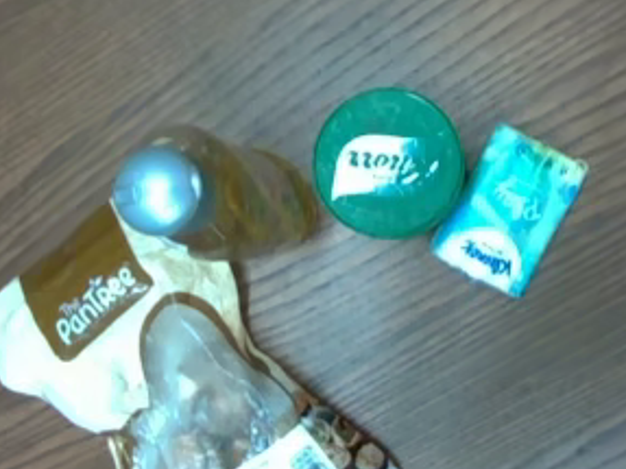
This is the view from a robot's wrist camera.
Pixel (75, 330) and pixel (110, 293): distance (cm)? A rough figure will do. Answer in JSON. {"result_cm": 3}
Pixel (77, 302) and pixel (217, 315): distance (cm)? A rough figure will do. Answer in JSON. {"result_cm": 8}
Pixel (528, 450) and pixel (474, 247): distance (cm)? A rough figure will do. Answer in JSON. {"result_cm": 12}
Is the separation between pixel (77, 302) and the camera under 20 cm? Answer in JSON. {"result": false}
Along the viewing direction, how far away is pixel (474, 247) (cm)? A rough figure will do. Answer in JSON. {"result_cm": 35}
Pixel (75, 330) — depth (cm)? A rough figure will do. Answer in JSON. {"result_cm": 38}
